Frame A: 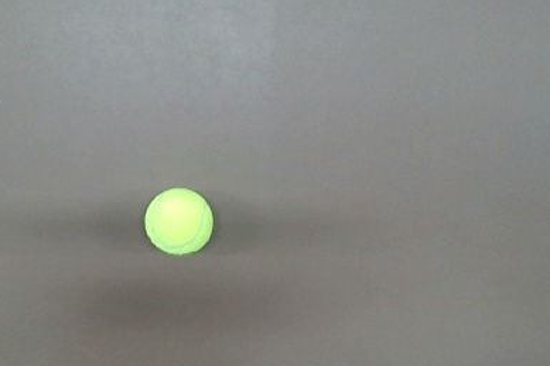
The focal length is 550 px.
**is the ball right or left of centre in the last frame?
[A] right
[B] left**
B

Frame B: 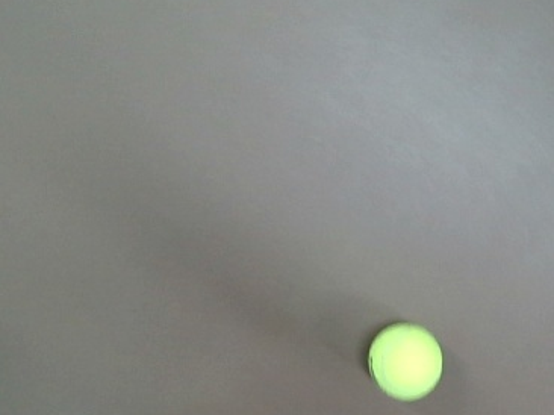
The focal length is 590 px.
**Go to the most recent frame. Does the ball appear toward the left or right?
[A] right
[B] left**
A

